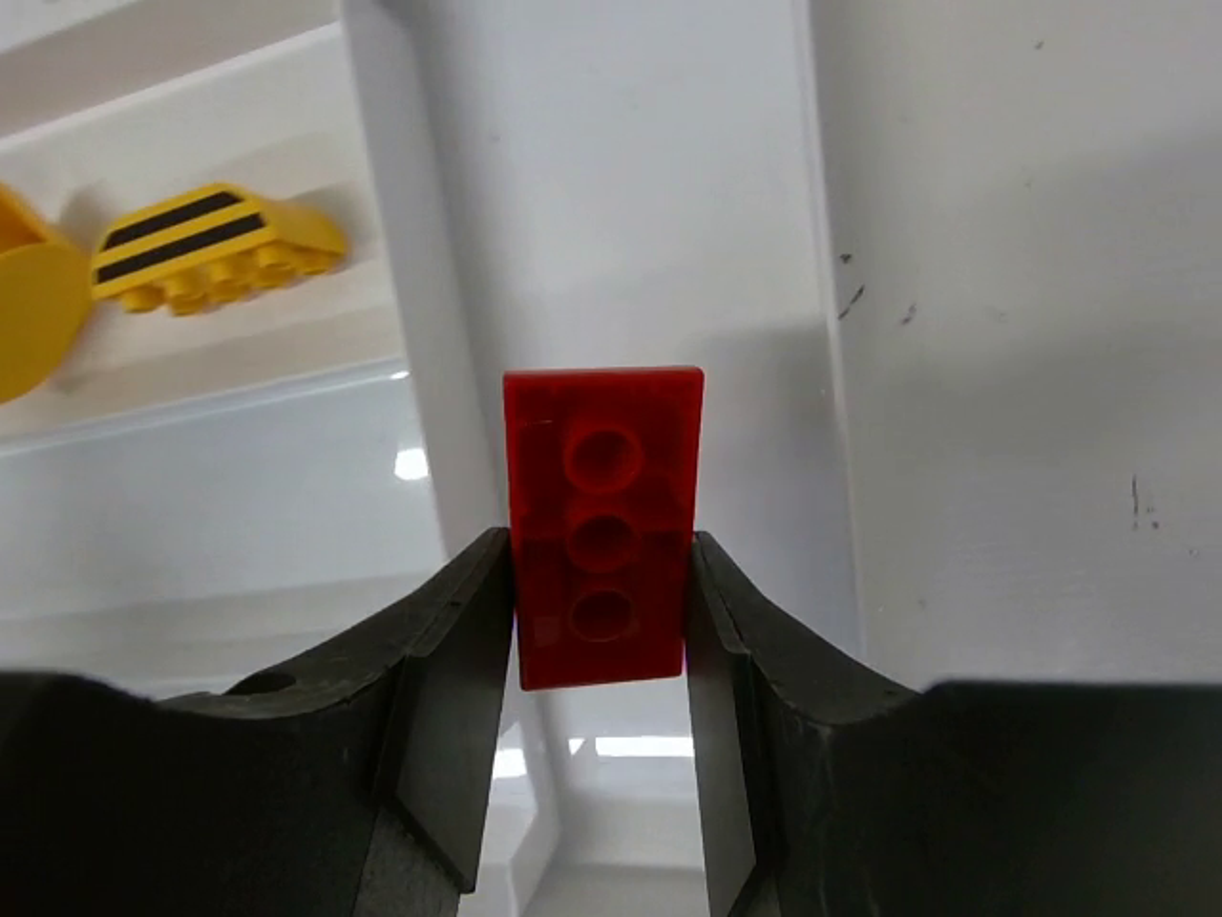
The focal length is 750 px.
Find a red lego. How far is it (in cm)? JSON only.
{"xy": [604, 440], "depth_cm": 12.1}
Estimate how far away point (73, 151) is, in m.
0.240
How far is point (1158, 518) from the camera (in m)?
0.181
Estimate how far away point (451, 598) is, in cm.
10.5
